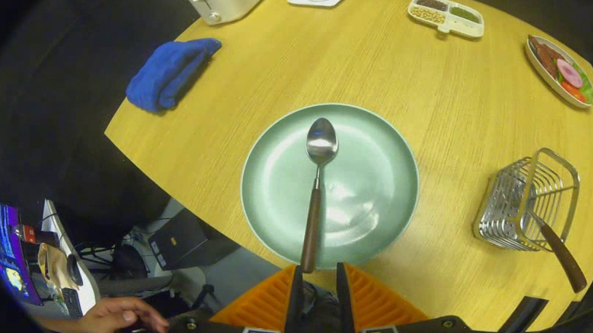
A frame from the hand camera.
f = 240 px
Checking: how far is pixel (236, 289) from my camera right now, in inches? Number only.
41.5

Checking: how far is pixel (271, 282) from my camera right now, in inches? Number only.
4.7

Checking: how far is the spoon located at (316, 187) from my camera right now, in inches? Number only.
10.7

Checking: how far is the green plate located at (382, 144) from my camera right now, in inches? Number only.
10.8

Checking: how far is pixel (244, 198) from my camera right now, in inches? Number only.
11.0

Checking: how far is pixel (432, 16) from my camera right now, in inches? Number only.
12.3

